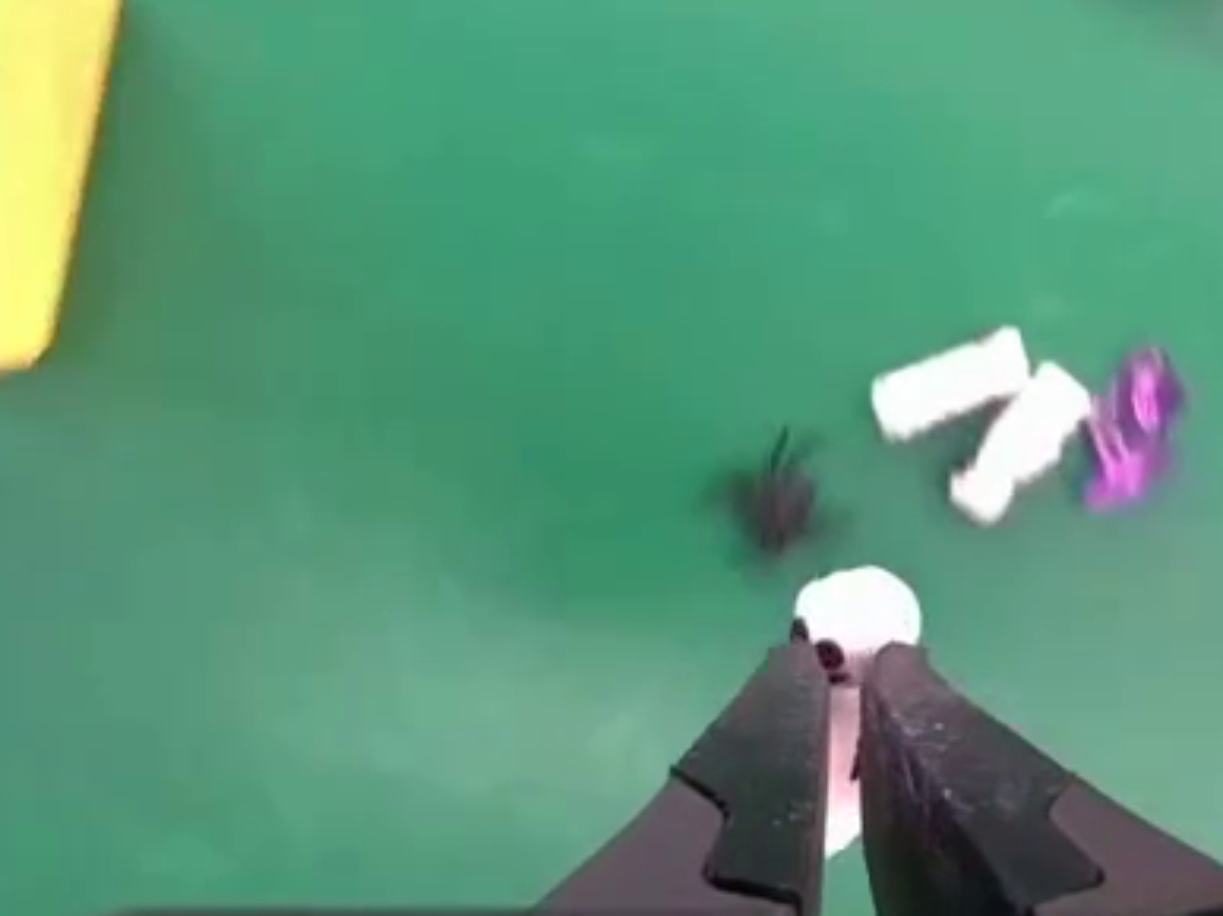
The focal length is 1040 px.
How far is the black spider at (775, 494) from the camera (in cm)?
23.1
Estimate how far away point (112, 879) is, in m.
0.23
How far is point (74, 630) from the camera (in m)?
0.23
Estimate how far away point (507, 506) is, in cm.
23.0
